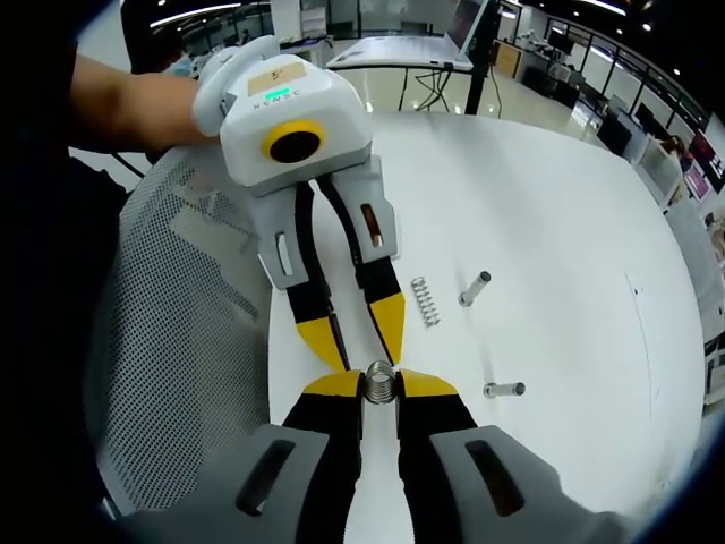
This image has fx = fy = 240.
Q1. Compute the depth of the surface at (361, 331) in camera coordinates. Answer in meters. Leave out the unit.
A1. 0.233

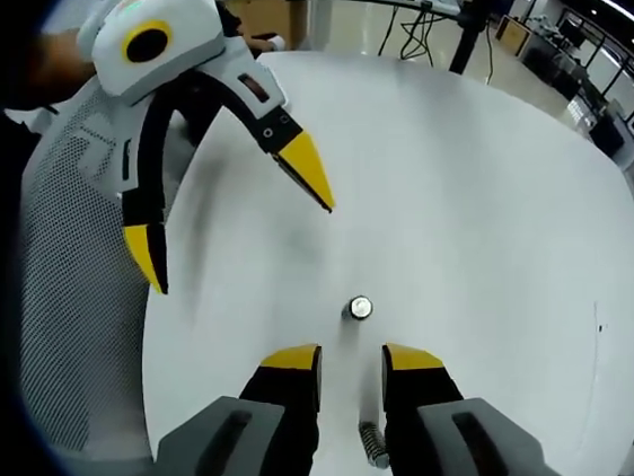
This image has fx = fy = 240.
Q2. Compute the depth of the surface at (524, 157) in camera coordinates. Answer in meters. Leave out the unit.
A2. 0.251

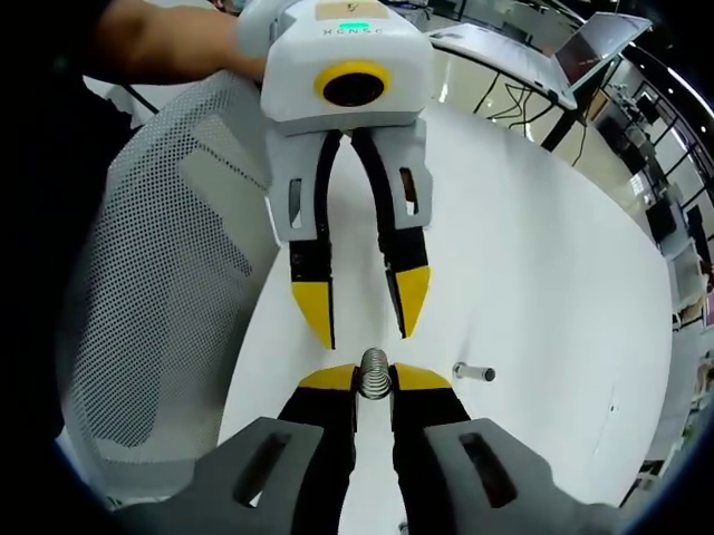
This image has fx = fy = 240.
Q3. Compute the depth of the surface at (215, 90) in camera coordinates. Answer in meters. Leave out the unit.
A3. 0.142

